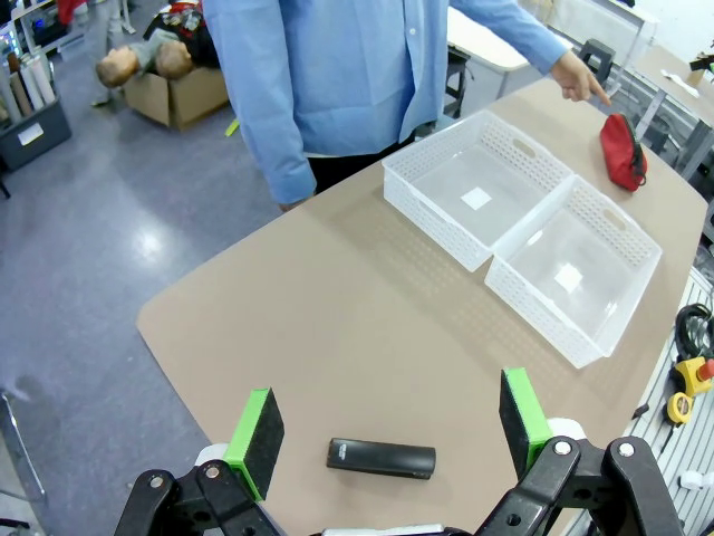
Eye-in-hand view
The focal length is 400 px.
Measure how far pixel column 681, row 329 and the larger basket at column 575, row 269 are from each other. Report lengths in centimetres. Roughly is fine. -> 42 cm
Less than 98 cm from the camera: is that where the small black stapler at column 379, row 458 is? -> yep
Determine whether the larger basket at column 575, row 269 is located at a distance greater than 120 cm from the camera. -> nope
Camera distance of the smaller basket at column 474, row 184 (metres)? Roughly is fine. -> 0.70 m
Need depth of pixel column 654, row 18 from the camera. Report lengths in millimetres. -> 2315 mm
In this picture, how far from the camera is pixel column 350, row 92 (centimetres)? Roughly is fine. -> 62 cm
